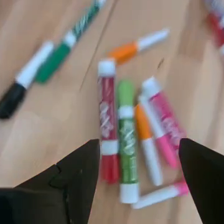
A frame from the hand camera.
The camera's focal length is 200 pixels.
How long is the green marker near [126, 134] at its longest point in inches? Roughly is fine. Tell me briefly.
Estimated 5 inches.

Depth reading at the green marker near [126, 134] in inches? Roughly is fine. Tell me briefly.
Roughly 8 inches.

